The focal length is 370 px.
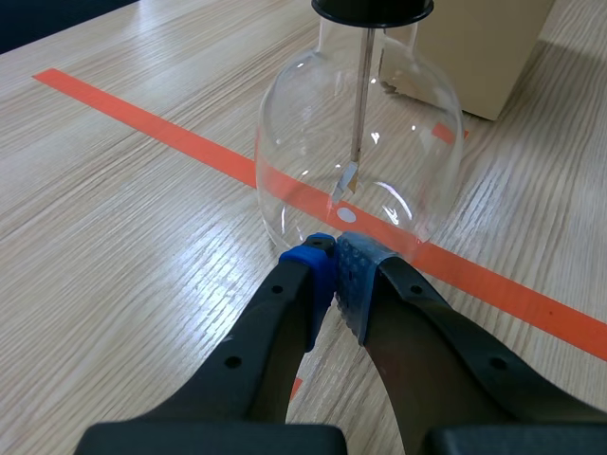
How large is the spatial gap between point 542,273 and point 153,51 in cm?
36.0

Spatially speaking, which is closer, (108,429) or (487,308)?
(108,429)

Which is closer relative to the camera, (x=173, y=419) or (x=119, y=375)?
(x=173, y=419)

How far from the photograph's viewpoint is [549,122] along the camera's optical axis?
278mm

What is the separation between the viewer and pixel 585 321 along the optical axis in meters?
0.17

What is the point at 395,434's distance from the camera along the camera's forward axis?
0.14 meters

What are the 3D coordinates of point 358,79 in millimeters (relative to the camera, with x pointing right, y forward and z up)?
(18, 127, 53)

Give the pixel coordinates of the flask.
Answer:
(360, 161)

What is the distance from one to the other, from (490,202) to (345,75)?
0.14 m

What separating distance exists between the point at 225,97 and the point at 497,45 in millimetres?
196

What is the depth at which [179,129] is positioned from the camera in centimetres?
26.7

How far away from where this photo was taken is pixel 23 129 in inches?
10.48

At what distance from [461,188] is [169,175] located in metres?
0.18

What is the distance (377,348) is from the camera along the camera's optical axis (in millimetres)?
121

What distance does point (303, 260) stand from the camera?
0.12m

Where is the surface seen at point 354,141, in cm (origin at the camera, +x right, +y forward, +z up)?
(1.7, 13.5, 3.4)

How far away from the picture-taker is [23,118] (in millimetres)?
275

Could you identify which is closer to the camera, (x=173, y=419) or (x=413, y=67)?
(x=173, y=419)
